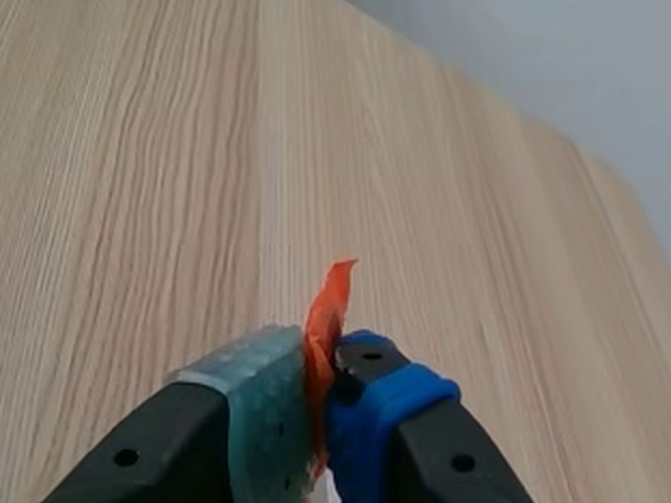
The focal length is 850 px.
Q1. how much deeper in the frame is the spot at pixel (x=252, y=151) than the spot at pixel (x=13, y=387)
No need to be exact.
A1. 177 millimetres

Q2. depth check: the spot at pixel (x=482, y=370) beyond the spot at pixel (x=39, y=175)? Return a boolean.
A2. true

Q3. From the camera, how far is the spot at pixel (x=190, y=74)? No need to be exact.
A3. 480 millimetres

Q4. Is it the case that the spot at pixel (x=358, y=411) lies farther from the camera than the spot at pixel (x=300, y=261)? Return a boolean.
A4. false

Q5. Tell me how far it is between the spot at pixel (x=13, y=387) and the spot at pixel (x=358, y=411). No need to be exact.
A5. 210 millimetres

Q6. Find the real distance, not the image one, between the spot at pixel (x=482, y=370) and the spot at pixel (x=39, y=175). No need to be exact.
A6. 235 millimetres

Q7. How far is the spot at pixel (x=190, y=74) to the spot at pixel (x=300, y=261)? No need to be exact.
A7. 133 millimetres

